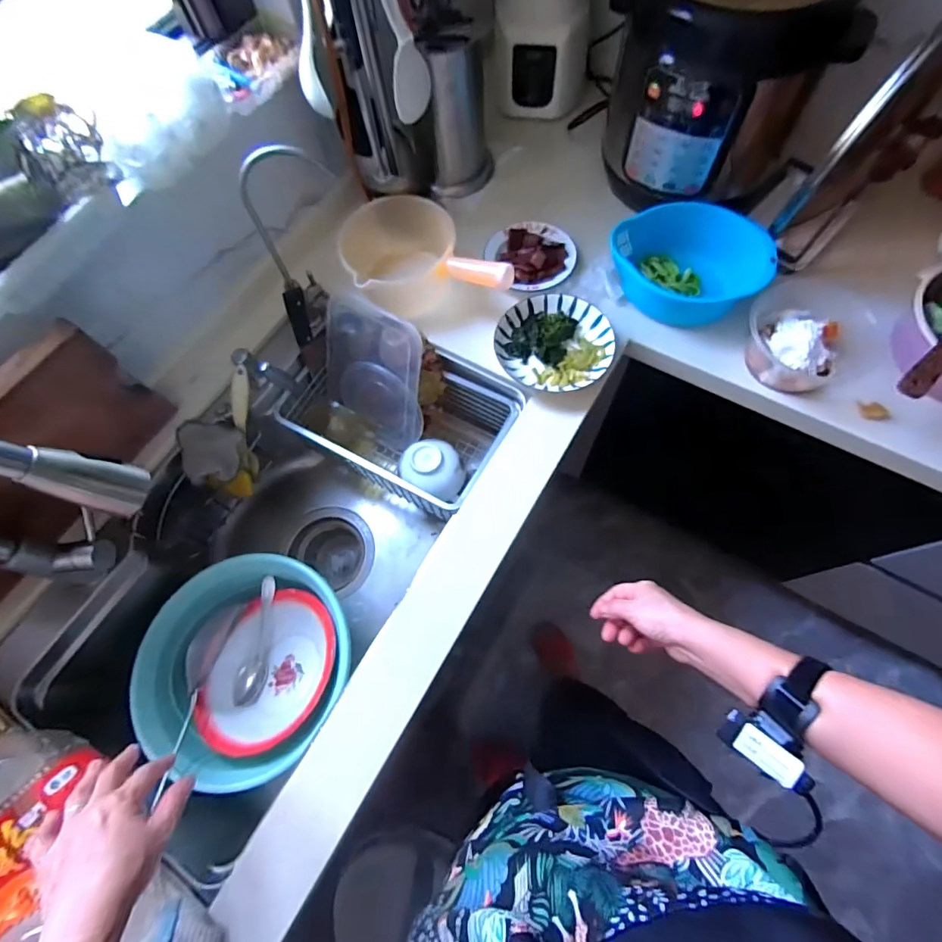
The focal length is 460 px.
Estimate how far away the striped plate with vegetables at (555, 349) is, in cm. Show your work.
Opposite edges: (493, 343), (616, 343)
Physical size across the view: about 19.1 cm
Size in the image = 616 - 493 = 123 px
Depth = focal length * physical size / size in the image = 460 * 19.1 / 123 = 71.4 cm
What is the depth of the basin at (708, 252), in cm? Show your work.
Opposite edges: (610, 255), (777, 255)
Physical size across the view: about 26.3 cm
Size in the image = 777 - 610 = 167 px
Depth = focal length * physical size / size in the image = 460 * 26.3 / 167 = 72.4 cm
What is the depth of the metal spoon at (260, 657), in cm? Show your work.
Opposite edges: (274, 577), (238, 706)
Physical size across the view: about 22.1 cm
Size in the image = sqrt((274 - 238)^2 + (706 - 577)^2) = 134 px
Depth = focal length * physical size / size in the image = 460 * 22.1 / 134 = 75.9 cm
